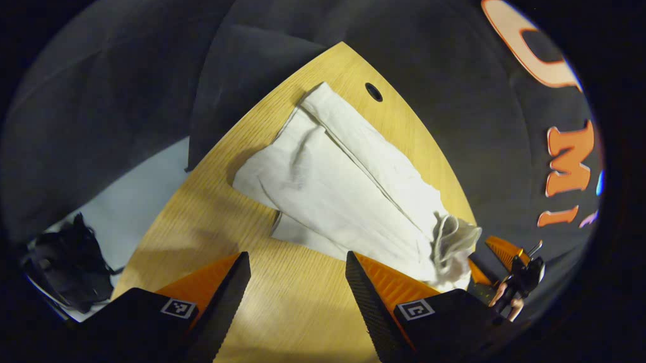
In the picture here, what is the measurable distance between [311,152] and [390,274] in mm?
169

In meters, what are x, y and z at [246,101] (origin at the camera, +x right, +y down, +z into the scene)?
(-0.223, -0.276, 0.531)

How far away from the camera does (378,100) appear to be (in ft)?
1.397

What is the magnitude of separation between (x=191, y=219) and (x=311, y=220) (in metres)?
0.115

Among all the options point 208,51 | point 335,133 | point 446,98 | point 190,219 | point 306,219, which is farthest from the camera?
point 446,98

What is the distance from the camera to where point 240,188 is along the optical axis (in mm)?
167

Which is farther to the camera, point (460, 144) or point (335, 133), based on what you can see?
point (460, 144)

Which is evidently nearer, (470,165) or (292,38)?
(292,38)

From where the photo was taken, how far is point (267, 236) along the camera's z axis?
0.569 feet

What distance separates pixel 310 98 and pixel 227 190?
0.158 m

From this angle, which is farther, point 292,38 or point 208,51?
point 292,38

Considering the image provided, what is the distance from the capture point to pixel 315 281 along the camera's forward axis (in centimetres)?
19.1

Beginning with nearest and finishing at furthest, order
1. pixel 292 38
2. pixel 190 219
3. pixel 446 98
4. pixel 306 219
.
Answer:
pixel 190 219, pixel 306 219, pixel 292 38, pixel 446 98

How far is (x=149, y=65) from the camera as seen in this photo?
0.225m

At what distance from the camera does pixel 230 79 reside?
420 mm

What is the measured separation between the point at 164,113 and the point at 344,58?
1.780 feet

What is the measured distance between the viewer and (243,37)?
315mm

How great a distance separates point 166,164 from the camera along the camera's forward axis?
0.661 metres

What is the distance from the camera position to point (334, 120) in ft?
0.808

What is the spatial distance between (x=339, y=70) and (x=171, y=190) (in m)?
0.786

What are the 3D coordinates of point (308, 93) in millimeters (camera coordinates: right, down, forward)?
(-16, -130, 239)

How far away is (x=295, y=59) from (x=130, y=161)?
0.702m

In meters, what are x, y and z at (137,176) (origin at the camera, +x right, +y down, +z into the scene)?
(-0.745, -0.017, 0.560)
